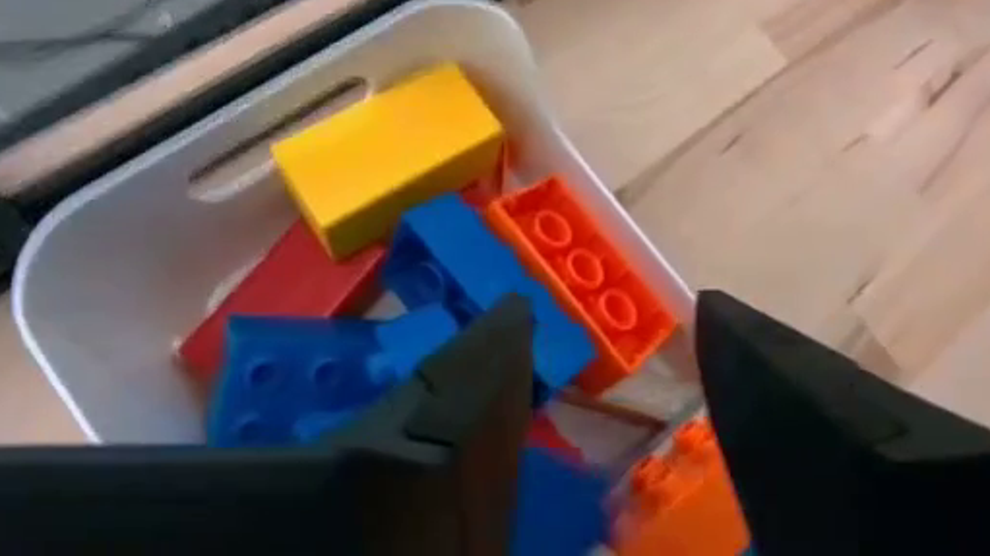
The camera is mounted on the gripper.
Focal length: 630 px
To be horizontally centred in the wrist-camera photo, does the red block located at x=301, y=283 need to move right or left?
right
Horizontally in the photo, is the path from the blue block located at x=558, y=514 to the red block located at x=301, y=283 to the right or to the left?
left
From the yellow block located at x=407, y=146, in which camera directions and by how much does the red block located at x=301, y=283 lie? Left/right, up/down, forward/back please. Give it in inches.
1.4in to the left, 1.6in down and 0.4in forward
